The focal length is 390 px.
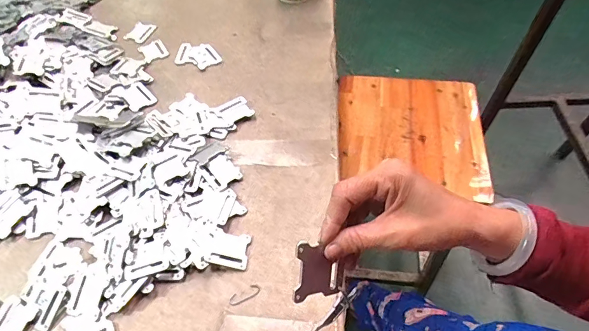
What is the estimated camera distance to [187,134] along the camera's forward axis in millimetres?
568

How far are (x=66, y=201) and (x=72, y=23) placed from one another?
38.5 cm

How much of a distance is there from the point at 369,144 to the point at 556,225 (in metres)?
0.471

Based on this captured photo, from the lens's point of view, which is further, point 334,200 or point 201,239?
point 201,239

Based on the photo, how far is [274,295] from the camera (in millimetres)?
443

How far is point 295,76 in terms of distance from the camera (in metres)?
0.640

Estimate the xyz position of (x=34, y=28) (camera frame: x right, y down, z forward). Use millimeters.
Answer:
(-453, -238, 675)

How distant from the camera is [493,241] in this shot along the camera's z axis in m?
0.290

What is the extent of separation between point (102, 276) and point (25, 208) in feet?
0.528

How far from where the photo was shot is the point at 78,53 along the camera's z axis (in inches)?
25.89

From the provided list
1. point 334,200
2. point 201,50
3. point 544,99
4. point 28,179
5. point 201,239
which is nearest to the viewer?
point 334,200

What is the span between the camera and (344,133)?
2.525ft

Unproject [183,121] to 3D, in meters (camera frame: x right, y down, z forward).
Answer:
(-0.167, -0.066, 0.582)

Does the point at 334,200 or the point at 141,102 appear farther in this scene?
the point at 141,102

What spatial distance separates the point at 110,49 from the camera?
0.676 metres

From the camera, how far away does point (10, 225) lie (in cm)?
49.8

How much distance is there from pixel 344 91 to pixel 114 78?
44.0 centimetres

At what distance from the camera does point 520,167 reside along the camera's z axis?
4.733 ft

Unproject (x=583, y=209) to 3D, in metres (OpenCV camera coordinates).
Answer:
(0.983, 0.150, 1.315)

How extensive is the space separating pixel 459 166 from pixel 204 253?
1.657 feet

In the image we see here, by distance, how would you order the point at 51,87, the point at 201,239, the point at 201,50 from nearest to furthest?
1. the point at 201,239
2. the point at 51,87
3. the point at 201,50

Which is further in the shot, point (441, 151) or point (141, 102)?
point (441, 151)

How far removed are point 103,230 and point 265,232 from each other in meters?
0.202
